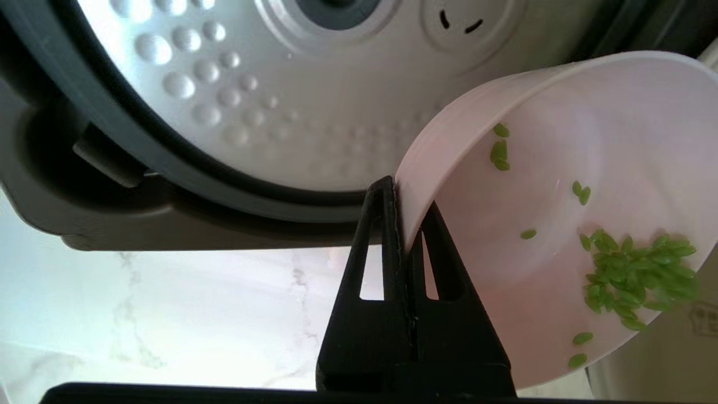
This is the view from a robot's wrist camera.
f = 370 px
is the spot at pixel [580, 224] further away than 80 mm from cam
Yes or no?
yes
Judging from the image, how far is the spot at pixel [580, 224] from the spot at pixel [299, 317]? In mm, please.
I'd say 348 mm.
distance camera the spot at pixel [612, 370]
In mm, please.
Somewhere near 370 mm.
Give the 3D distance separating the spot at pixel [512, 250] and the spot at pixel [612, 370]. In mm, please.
I get 298 mm.
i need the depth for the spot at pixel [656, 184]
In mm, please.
Somewhere near 149 mm.
